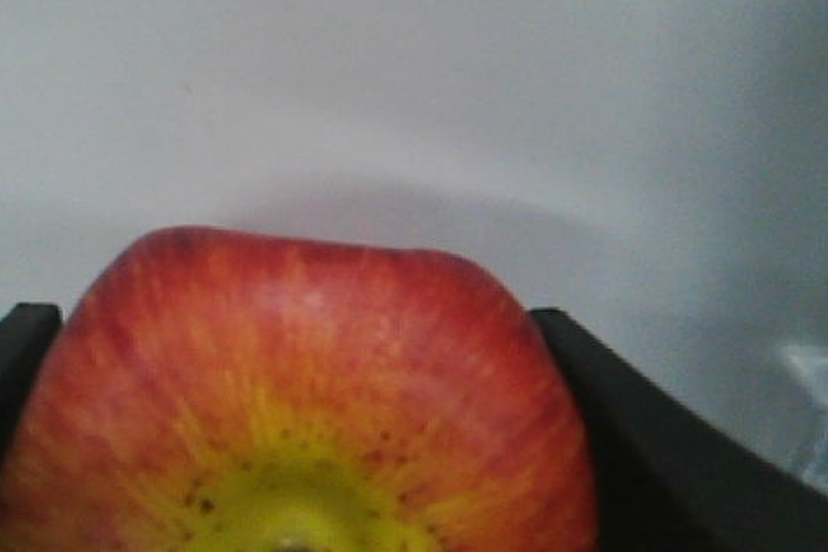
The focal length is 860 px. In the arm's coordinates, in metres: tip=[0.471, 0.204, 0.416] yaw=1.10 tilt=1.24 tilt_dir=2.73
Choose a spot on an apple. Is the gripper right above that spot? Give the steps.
Apple: pixel (296, 461)
Where the gripper would land: (299, 374)
Error right in the image ≈ 0.003 m
Error up in the image ≈ -0.025 m
Image right, in the arm's axes = (cos(yaw), sin(yaw)) = (cos(1.10), sin(1.10)) = (0.454, 0.891)
Image up, in the arm's axes = (-sin(yaw), cos(yaw)) = (-0.891, 0.454)
Move = error right * image right + error up * image up = 0.003 * (0.454, 0.891) + (-0.025) * (-0.891, 0.454) = (0.024, -0.009) m
Goal = tip + move = (0.471, 0.204) + (0.024, -0.009) = (0.495, 0.195) m
Length of the move = sqrt(0.024^2 + (-0.009)^2) = 0.026 m
Lined up (within 0.02 m)? 0.026 >= 0.02, so no
